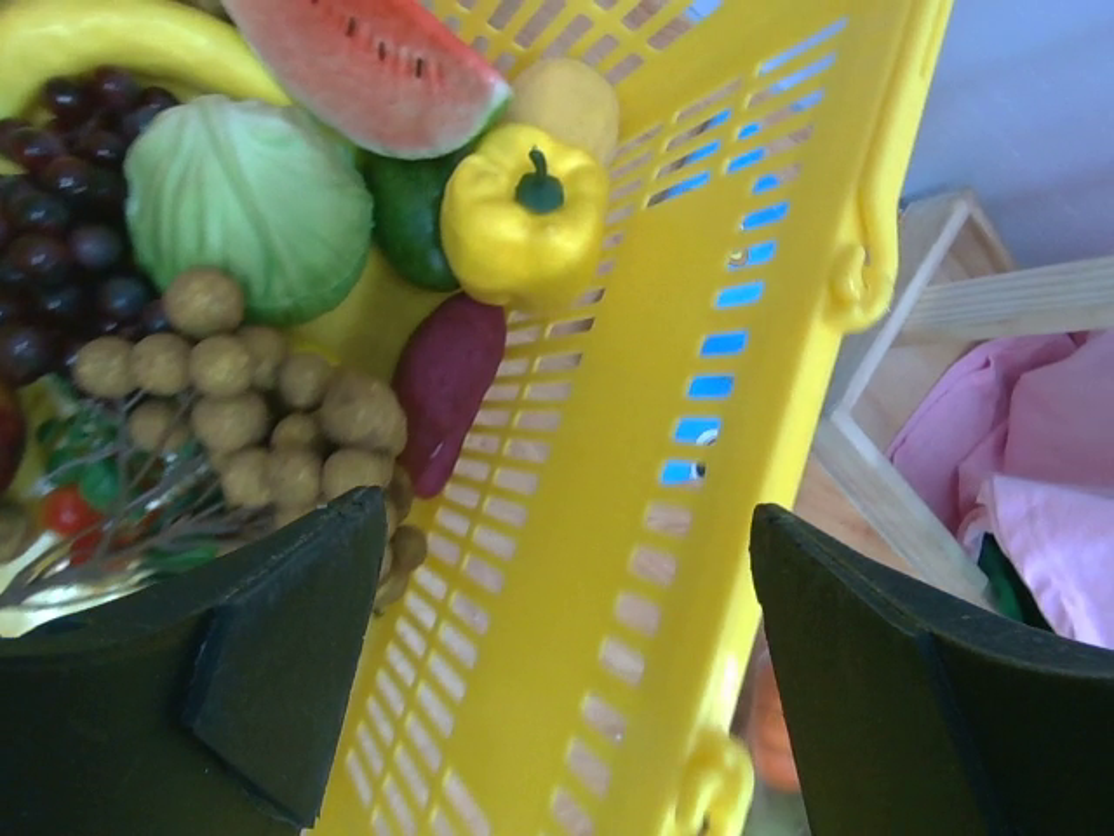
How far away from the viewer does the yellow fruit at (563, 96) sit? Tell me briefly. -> 31.4cm or so.
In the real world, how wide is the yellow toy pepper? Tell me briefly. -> Best guess: 6.7cm.
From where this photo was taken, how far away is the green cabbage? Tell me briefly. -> 26.0cm or so.
